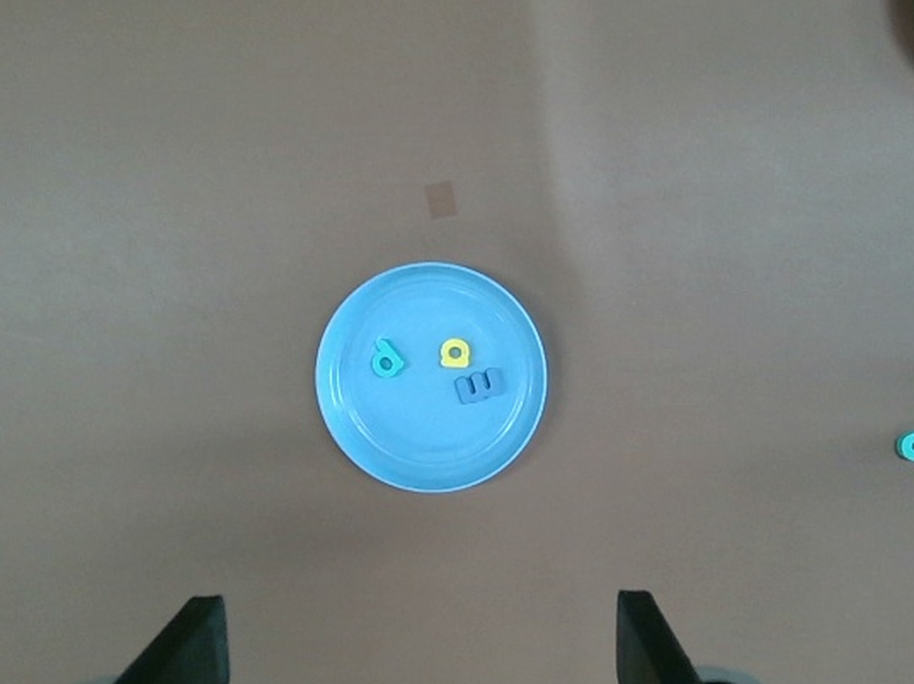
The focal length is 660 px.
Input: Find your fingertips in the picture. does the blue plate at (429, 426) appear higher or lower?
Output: Higher
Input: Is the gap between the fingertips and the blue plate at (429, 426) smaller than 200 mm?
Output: No
